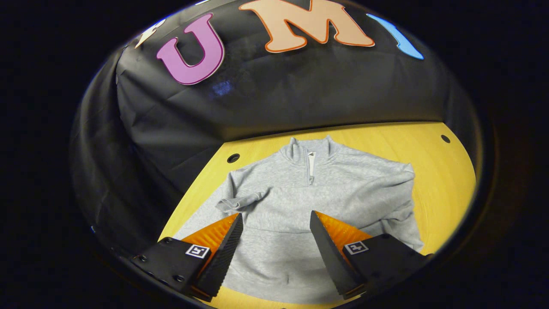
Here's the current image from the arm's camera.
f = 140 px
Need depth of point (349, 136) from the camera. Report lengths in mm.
roughly 412mm
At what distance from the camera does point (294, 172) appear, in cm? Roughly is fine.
roughly 36cm
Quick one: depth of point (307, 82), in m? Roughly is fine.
roughly 0.37m
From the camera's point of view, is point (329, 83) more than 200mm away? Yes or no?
yes
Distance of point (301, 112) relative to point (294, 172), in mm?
roughly 246mm
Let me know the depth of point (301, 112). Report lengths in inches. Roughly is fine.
roughly 18in
